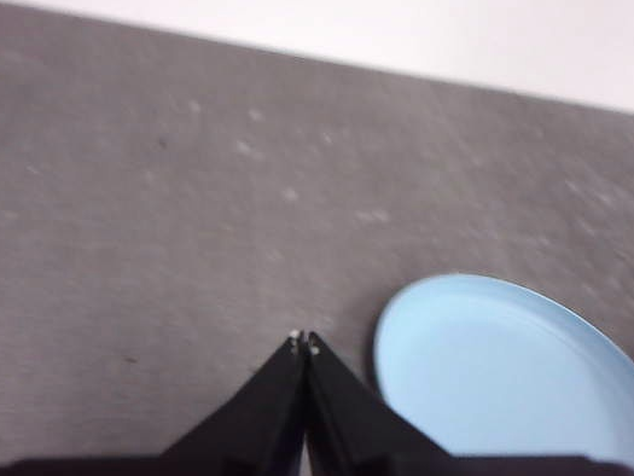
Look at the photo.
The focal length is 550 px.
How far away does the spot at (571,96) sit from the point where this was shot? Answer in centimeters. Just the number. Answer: 88.2
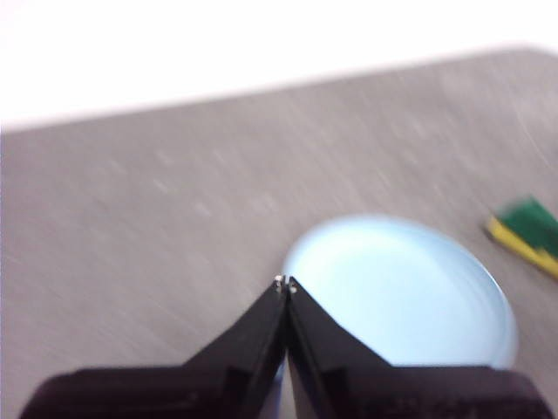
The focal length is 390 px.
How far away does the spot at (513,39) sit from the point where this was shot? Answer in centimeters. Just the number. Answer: 101.4
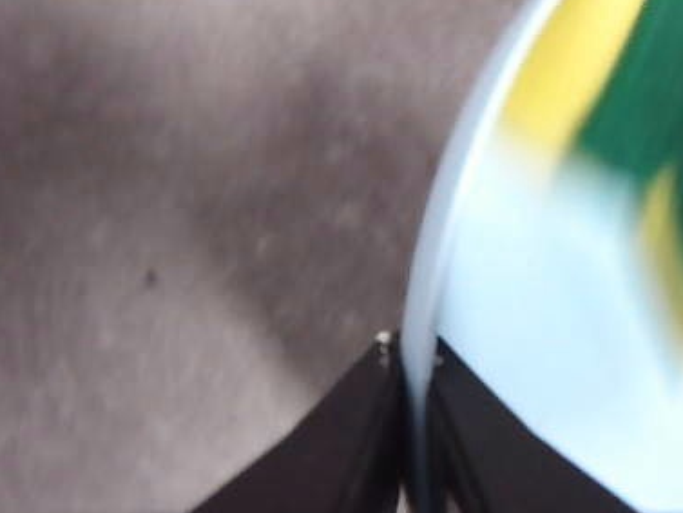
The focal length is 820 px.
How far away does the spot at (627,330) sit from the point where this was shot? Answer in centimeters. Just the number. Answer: 15.9
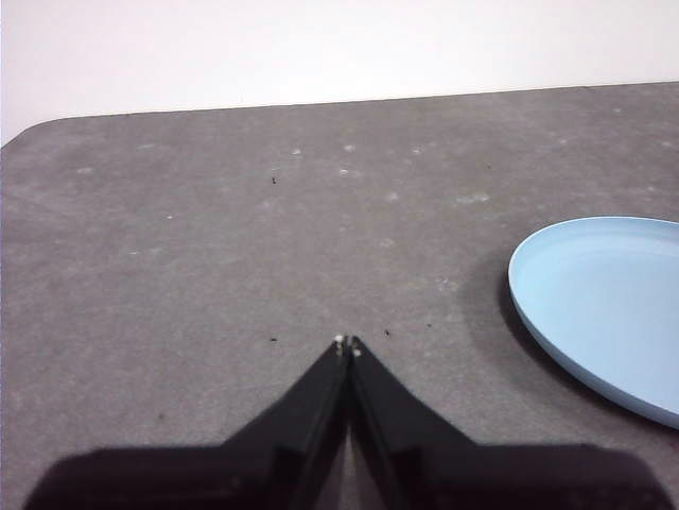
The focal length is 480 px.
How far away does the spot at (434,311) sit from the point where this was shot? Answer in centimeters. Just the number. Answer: 32.8
